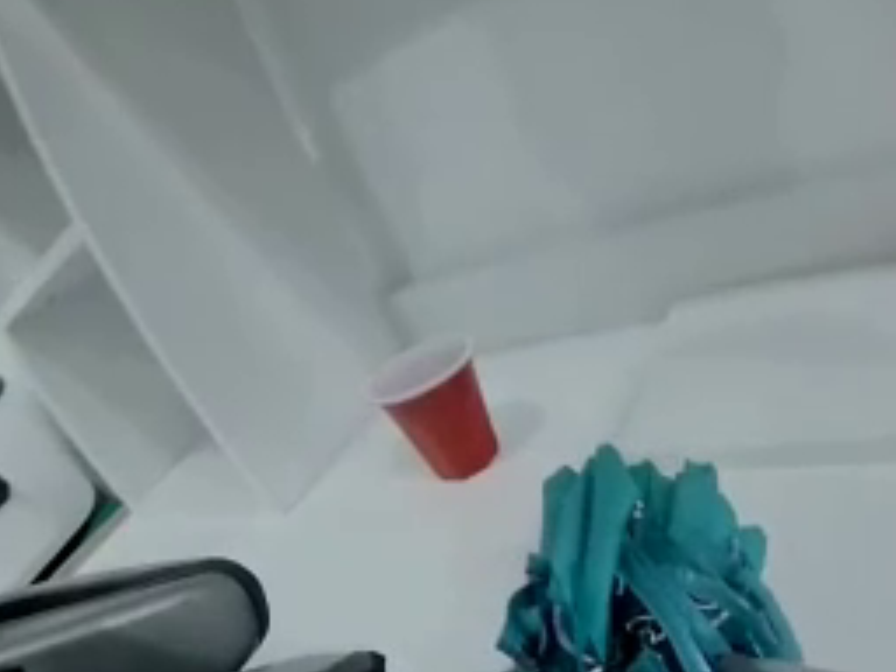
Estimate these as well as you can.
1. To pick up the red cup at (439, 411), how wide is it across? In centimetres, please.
6.2
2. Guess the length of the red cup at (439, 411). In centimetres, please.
9.8
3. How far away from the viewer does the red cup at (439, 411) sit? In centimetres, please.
32.8
